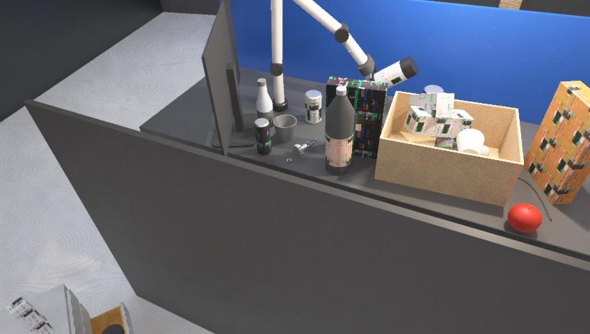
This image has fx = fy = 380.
Prompt: Find the real distance, not the image one, between the cup seen at (470, 141) and the bolt seen at (300, 149).
Response: Roughly 0.55 m.

Prompt: Find the real distance, not the image one, between the box seen at (436, 125) and the can seen at (313, 106).
Response: Roughly 0.47 m.

Prompt: Find the real distance, not the image one, between pixel (386, 72) and pixel (277, 77).
Response: Roughly 0.43 m.

Prompt: Find the real distance, not the image one, between pixel (204, 230) and pixel (236, 71).
Response: Roughly 0.74 m.

Prompt: Find the real distance, not the image one, between pixel (401, 137) and pixel (405, 125).
Response: Roughly 0.17 m.

Prompt: Which has the lower depth value, pixel (555, 105) or the can seen at (313, 106)?
Response: Pixel (555, 105).

Prompt: Looking at this photo, is pixel (401, 137) or the cup seen at (470, 141) farther from where the picture was taken?
Response: Pixel (401, 137).

